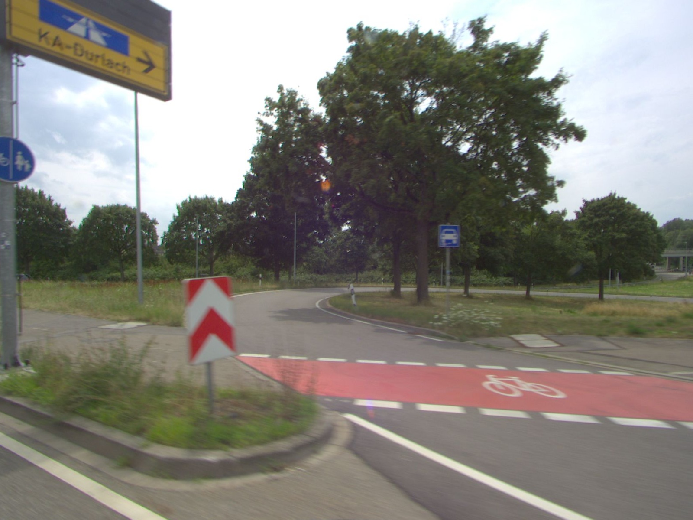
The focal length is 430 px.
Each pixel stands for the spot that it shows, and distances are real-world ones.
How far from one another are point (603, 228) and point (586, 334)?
50.6 meters

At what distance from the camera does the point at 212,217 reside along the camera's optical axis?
193 feet

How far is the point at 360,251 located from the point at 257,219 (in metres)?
29.9

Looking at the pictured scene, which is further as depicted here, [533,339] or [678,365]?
[533,339]

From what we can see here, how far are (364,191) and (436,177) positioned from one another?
9.07 meters

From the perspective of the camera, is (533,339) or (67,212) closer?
(533,339)

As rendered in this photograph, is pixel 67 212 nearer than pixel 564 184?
No

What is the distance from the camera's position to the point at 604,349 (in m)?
9.36

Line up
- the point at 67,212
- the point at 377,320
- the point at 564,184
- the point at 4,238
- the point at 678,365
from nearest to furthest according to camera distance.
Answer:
the point at 678,365 → the point at 377,320 → the point at 564,184 → the point at 4,238 → the point at 67,212

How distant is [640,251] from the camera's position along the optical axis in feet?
170

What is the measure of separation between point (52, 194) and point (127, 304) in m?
52.0

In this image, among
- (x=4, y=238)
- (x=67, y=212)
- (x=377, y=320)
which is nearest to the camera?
(x=377, y=320)

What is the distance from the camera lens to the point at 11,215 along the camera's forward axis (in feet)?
167

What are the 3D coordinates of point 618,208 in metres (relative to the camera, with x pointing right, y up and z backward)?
(34.00, 6.16, -53.70)

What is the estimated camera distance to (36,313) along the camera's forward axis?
12299mm

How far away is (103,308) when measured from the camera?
515 inches

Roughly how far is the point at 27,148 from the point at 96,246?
56.6 meters

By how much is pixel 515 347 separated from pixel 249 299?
645 inches

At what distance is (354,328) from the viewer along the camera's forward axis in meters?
12.6

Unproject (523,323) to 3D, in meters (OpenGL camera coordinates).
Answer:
(5.30, -1.85, -12.75)

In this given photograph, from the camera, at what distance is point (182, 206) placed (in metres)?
62.9

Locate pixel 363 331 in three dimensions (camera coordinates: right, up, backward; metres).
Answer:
(0.47, -1.94, -12.03)

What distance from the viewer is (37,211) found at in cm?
5208
